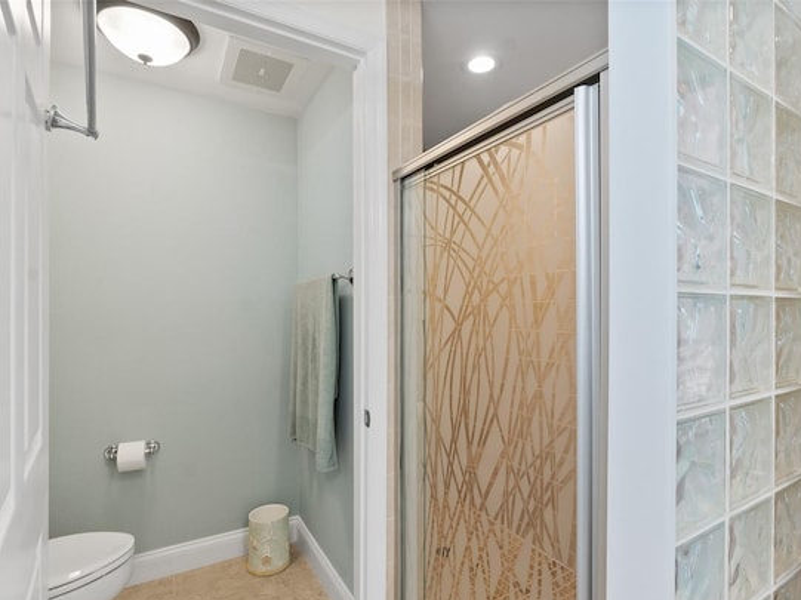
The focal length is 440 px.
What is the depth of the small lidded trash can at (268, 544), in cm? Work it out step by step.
Edge pixels: (267, 504), (269, 575)
Physical size ≈ 34.4 cm
Size in pixels = √((269 − 267)² + (575 − 504)²) = 71 px
Distance = focal length × physical size / size in pixels = 440 × 34.4 / 71 = 213.2 cm
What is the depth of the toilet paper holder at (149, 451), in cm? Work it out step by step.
Edge pixels: (103, 454), (160, 445)
Physical size ≈ 27.2 cm
Size in pixels = √((160 − 103)² + (454 − 445)²) = 58 px
Distance = focal length × physical size / size in pixels = 440 × 27.2 / 58 = 206.3 cm
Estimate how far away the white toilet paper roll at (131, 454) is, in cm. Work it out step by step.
Edge pixels: (131, 441), (131, 472)
Physical size ≈ 13.8 cm
Size in pixels = 472 − 441 = 31 px
Distance = focal length × physical size / size in pixels = 440 × 13.8 / 31 = 195.9 cm
